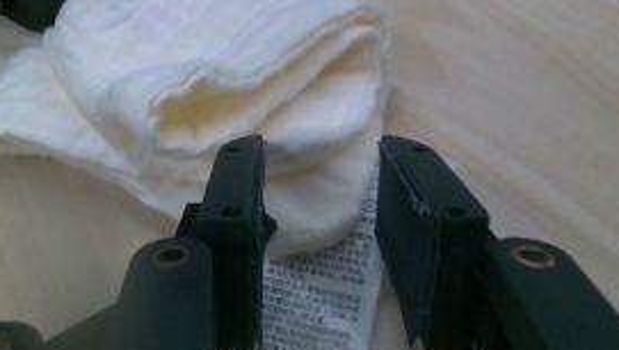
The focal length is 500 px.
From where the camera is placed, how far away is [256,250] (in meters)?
0.07

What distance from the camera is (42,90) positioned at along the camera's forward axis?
139mm

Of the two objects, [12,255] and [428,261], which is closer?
[428,261]

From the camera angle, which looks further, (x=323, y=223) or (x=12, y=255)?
(x=12, y=255)

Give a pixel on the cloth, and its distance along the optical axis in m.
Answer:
(231,44), 0.117 m

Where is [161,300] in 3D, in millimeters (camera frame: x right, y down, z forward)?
(-18, 15, 60)

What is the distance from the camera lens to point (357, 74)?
12.2 centimetres

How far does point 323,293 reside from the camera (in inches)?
4.58

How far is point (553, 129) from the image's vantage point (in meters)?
0.13

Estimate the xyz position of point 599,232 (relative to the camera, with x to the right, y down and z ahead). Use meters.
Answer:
(0.064, 0.012, 0.114)

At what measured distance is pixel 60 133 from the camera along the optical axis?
0.413ft

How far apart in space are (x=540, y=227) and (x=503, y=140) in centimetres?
2.4

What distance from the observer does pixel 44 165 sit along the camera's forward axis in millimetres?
153

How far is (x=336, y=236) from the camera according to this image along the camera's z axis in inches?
4.01

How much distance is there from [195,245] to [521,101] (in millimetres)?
101

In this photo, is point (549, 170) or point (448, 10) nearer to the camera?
point (549, 170)

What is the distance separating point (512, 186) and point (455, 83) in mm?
35

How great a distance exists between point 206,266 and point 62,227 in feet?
0.30
